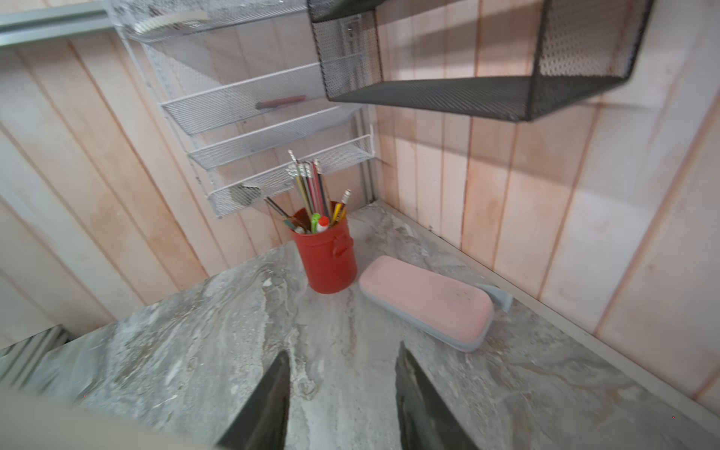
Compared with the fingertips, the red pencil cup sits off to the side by 0.032 m to the left.
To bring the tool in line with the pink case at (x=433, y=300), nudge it right.
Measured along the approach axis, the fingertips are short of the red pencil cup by 0.260 m.
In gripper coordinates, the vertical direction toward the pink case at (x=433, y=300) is down.
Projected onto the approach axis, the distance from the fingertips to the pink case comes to 0.185 m.
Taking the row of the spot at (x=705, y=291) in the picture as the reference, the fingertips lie below it.
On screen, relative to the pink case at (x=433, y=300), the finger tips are lower.
